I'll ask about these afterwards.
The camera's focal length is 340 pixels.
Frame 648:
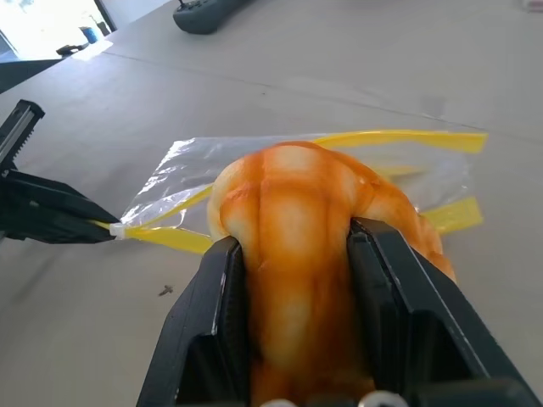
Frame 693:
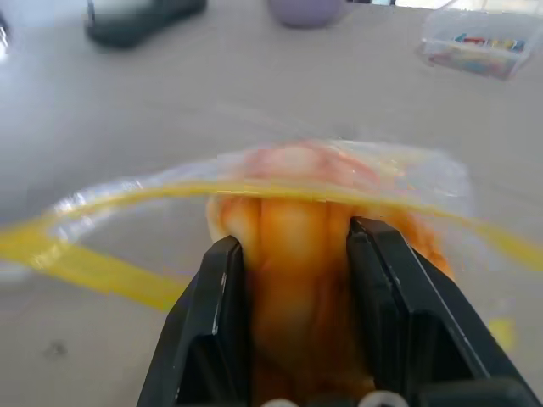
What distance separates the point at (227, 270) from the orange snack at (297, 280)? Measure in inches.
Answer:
Estimated: 0.6 inches.
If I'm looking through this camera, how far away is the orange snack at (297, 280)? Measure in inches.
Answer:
Depth: 2.9 inches.
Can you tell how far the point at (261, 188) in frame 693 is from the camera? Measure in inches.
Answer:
3.4 inches or so.
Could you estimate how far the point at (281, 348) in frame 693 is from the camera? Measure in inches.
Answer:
About 2.8 inches.
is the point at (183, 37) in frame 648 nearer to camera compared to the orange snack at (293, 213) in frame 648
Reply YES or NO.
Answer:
NO.
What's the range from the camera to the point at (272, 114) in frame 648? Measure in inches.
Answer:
Around 11.1 inches.
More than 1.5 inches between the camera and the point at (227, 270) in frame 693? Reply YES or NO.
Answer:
YES.
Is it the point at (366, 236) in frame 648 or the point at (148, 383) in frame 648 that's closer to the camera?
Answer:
The nearer one is the point at (148, 383) in frame 648.
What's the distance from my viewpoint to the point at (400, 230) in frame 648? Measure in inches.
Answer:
It's 3.8 inches away.
